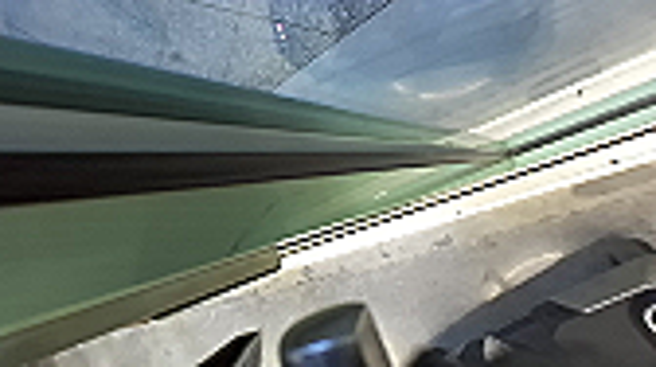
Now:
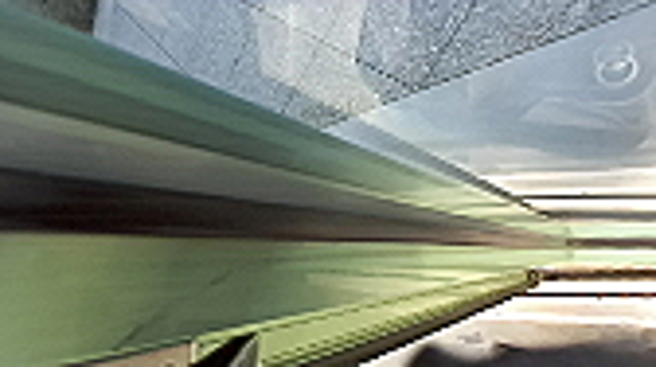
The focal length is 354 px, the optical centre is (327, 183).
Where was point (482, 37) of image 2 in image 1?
out of view
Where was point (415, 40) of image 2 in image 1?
out of view
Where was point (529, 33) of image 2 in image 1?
out of view
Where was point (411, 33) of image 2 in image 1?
out of view
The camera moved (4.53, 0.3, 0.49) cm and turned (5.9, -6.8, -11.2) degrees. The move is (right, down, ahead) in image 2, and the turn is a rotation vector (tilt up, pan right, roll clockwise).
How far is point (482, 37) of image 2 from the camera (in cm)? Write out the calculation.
Match in image 1: out of view, so can't triangulate
Depth by eye ≈ 88.6 cm
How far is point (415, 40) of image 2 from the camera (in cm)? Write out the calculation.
Match in image 1: out of view, so can't triangulate
Depth by eye ≈ 96.1 cm
